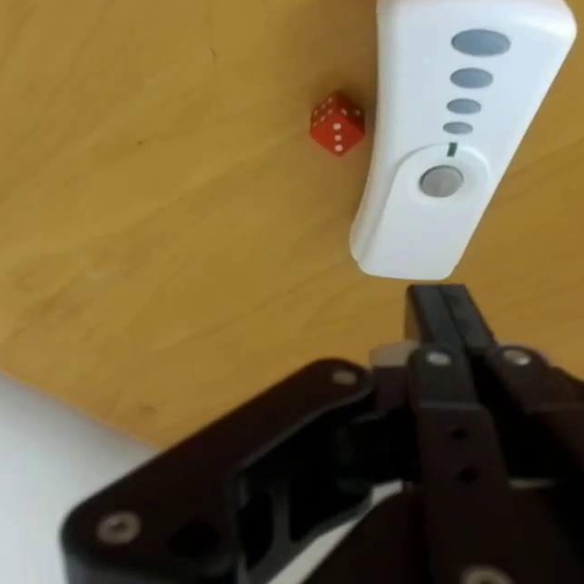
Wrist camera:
How far away from the viewer does the white oblong remote sit, in cm? Format: JSON Answer: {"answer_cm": 21.9}
What's the distance from my viewpoint to the cubic red die, in cm? Format: JSON Answer: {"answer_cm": 24.5}
Jaw opening for the cubic red die, in cm? Format: JSON Answer: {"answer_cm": 2.1}
Estimate how far the cubic red die located at (338, 123) lies from the white oblong remote located at (457, 116) in the physical scene. Give it in cm. Format: JSON Answer: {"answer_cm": 4.6}
